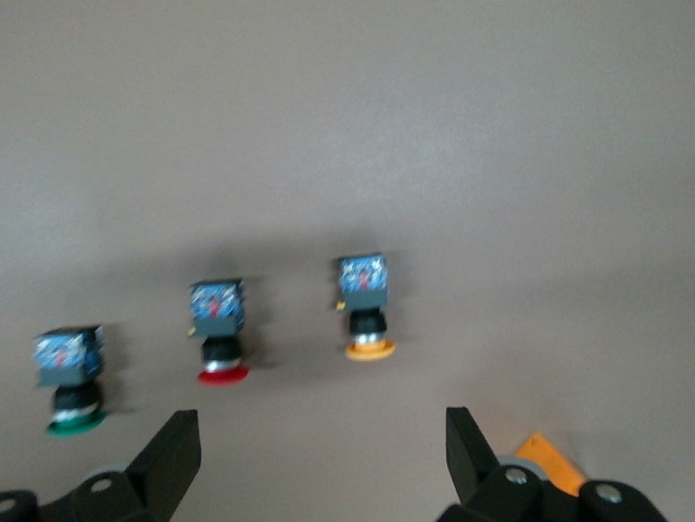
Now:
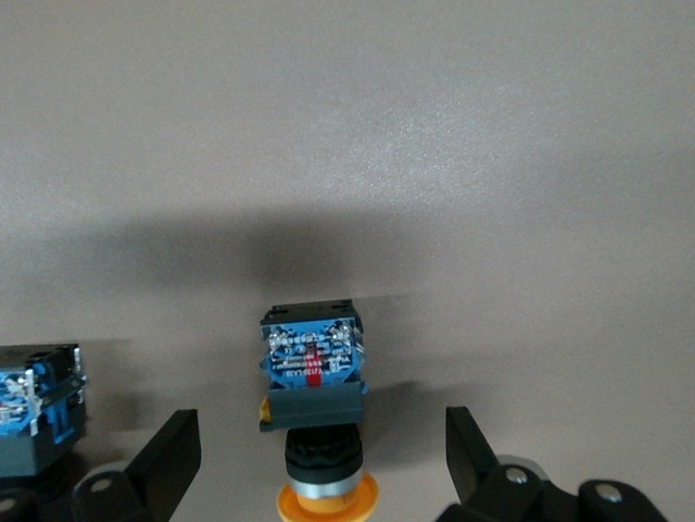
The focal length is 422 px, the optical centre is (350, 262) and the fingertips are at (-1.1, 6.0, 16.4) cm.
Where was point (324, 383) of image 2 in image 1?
[369, 287]
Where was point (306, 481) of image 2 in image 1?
[360, 334]
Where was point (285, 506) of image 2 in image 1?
[348, 351]
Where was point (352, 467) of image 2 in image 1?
[381, 328]
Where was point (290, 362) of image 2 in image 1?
[353, 278]
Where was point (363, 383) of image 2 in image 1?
[387, 291]
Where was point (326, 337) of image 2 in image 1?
[370, 265]
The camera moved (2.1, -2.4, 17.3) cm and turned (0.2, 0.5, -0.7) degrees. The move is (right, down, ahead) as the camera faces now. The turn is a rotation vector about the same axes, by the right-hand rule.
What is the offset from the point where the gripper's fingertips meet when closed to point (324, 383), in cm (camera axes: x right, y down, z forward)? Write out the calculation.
In image 1: (369, 287)
Lens distortion: small
With the camera's turn undone = (369, 287) rotated by (-0.2, -0.5, 0.7) degrees = (365, 289)
Shift in y = 289 − 383 = -94 px
Pixels from centre = 289 − 262 = 27 px
Depth = (focal length × move down − pixels from centre × move ahead) / shift = (422 × (-2.4) − 27 × 17.3) / (-94) = (-1012.8 − 467.1) / (-94) = -1479.9 / (-94) = 15.7 cm
Right of the camera = (x − centre x) × depth / focal length = (324 − 350) × 15.7 / 422 = -1.0 cm
Down from the camera = (y − centre y) × depth / focal length = (383 − 262) × 15.7 / 422 = 4.5 cm
Offset = (right, down, depth) − fingertips = (-1.0, 4.5, 15.7) − (-1.1, 6.0, 16.4) = (0.1, -1.5, -0.7) cm
Between the fingers? maybe
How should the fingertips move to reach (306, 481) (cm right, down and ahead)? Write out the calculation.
In image 1: (360, 334)
Lens distortion: small
With the camera's turn undone = (360, 334) rotated by (-0.2, -0.5, 0.7) degrees = (355, 336)
Shift in y = 336 − 481 = -145 px
Pixels from centre = 336 − 262 = 74 px
Depth = (focal length × move down − pixels from centre × move ahead) / shift = (422 × (-2.4) − 74 × 17.3) / (-145) = (-1012.8 − 1280.2) / (-145) = -2293 / (-145) = 15.8 cm
Right of the camera = (x − centre x) × depth / focal length = (306 − 350) × 15.8 / 422 = -1.6 cm
Down from the camera = (y − centre y) × depth / focal length = (481 − 262) × 15.8 / 422 = 8.2 cm
Offset = (right, down, depth) − fingertips = (-1.6, 8.2, 15.8) − (-1.1, 6.0, 16.4) = (-0.5, 2.2, -0.6) cm
Between the fingers? no
